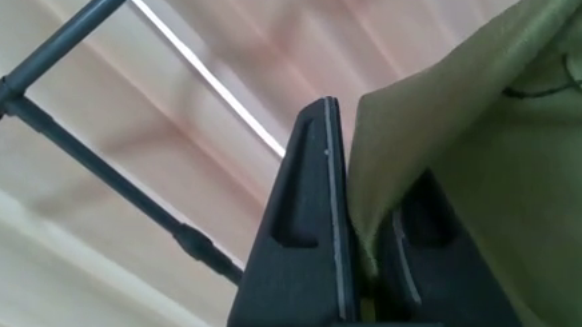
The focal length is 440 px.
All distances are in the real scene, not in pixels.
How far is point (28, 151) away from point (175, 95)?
0.260 m

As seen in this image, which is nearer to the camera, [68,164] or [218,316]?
[68,164]

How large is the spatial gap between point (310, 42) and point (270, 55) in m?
0.074

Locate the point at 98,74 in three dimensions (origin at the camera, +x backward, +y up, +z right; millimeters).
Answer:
(-718, 147, -314)

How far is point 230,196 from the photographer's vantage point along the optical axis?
89.5cm

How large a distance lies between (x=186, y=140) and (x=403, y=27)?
450mm

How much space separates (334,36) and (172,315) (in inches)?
27.90

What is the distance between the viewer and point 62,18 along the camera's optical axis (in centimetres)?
66.7

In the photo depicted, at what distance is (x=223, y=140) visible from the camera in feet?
2.654

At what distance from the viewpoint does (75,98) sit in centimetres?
71.2

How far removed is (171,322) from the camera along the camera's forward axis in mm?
1043

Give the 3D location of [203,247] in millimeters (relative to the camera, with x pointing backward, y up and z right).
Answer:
(-605, -112, -118)

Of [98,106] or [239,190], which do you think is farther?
[239,190]

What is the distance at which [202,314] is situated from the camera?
0.998 meters

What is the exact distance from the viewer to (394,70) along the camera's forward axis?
0.810 meters

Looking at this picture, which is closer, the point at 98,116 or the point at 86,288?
the point at 98,116

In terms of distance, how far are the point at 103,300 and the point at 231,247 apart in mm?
299

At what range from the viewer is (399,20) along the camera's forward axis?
0.757 m

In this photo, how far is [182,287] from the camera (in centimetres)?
95.6

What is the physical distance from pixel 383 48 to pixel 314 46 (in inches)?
5.13

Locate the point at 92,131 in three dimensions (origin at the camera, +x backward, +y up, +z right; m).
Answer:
(-0.738, 0.055, -0.329)
